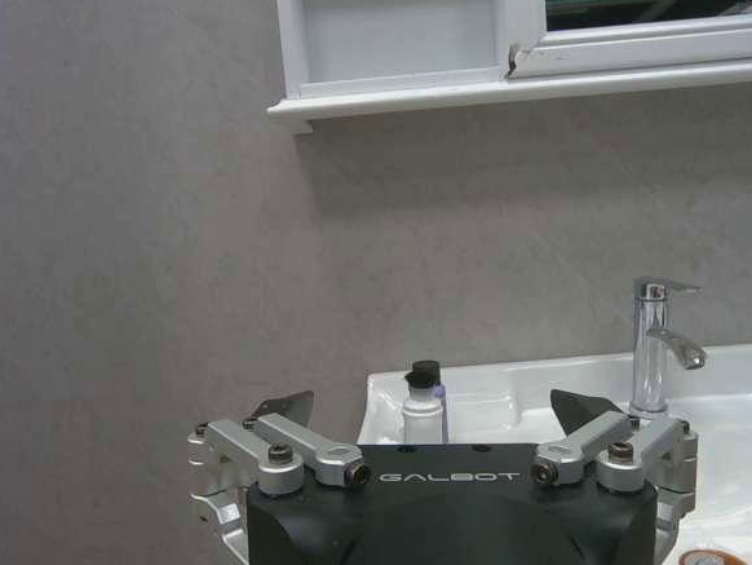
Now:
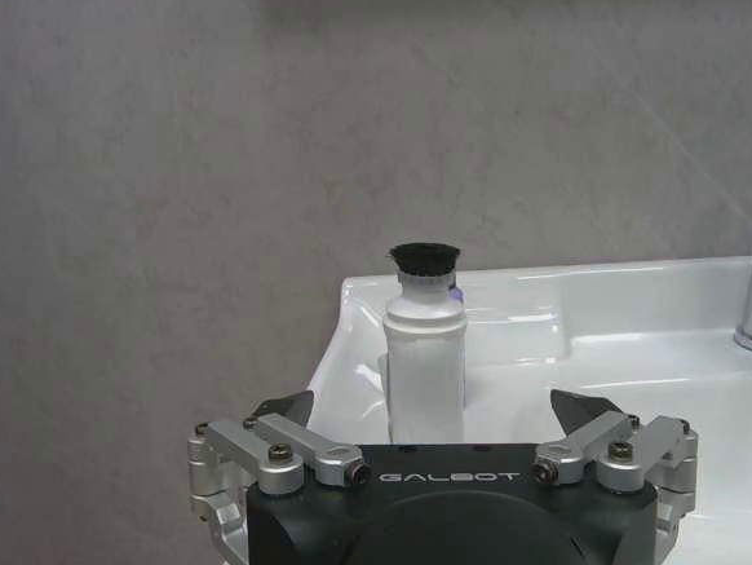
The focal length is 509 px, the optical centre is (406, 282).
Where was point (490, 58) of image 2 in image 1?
[460, 233]
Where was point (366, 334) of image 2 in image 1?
[386, 413]
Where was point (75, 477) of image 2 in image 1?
[171, 525]
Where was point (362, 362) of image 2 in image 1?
[385, 432]
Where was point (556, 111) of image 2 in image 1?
[504, 264]
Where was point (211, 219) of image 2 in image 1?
[279, 337]
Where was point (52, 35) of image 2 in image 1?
[182, 224]
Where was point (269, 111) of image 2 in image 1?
[319, 268]
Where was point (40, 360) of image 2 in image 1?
[154, 437]
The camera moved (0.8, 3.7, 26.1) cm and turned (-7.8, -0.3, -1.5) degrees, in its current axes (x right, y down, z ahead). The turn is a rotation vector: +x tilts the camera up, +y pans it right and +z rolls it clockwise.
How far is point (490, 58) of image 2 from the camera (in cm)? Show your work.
In image 1: (460, 233)
Lens distortion: small
Corrected for the turn = (460, 233) rotated by (7.8, 0.3, 1.5) degrees = (466, 163)
Disparity in y = 163 - 58 = 105 px
Pixels from centre = 163 - 282 = -119 px
Depth = (focal length * move down - pixels from centre * move ahead) / disparity = (509 * 3.7 - (-119) * 26.1) / 105 = (1883.3 - (-3105.9)) / 105 = 4989.2 / 105 = 47.5 cm
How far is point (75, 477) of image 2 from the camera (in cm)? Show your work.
In image 1: (171, 525)
Lens distortion: small
Corrected for the turn = (171, 525) rotated by (7.8, 0.3, 1.5) degrees = (181, 438)
Disparity in x = 181 - 75 = 106 px
Pixels from centre = 181 - 406 = -225 px
Depth = (focal length * move right - pixels from centre * move ahead) / disparity = (509 * 0.8 - (-225) * 26.1) / 106 = (407.2 - (-5872.5)) / 106 = 6279.7 / 106 = 59.2 cm
